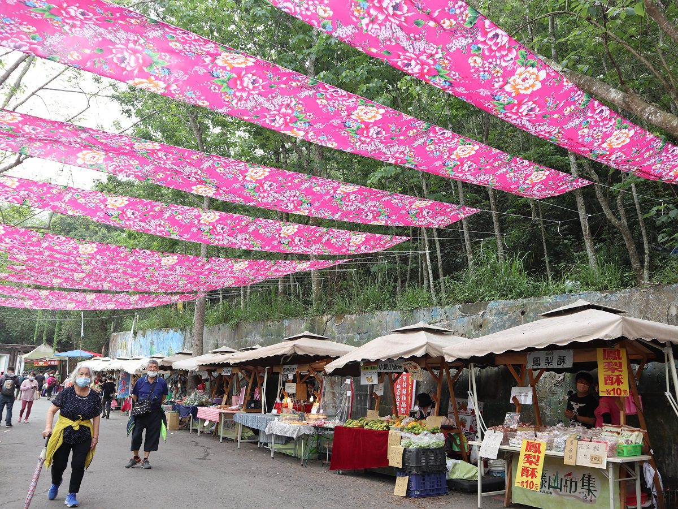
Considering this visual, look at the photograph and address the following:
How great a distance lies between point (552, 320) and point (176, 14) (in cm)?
1104

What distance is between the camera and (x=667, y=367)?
17.4 feet

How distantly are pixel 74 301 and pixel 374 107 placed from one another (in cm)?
1292

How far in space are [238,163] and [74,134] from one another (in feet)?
6.25

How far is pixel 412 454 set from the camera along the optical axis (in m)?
6.58

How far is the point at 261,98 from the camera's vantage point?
5.26 meters

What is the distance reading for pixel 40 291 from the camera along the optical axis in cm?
1396

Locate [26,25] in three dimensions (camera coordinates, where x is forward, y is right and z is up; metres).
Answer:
(4.30, -2.60, 1.91)

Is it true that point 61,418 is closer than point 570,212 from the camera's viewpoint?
Yes

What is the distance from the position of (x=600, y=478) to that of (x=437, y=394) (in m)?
2.80

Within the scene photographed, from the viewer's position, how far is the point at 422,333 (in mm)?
7445

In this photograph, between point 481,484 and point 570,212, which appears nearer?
point 481,484

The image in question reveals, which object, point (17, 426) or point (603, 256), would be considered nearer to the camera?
point (603, 256)

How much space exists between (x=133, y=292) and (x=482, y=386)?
12.0 m

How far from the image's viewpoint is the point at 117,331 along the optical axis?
3562 centimetres

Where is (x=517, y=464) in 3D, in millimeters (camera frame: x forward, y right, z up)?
(5914, 2046, -2409)

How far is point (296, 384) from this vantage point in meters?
11.3

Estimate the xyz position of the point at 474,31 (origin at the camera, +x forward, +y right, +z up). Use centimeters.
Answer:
(430, 113, 186)

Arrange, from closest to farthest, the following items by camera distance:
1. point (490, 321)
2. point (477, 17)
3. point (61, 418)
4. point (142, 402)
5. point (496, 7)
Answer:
point (477, 17), point (61, 418), point (142, 402), point (490, 321), point (496, 7)

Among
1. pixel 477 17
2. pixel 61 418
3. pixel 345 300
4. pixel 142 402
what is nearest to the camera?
pixel 477 17

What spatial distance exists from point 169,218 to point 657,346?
23.0 ft

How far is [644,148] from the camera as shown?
18.8 feet

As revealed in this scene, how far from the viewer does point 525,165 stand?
6578 mm
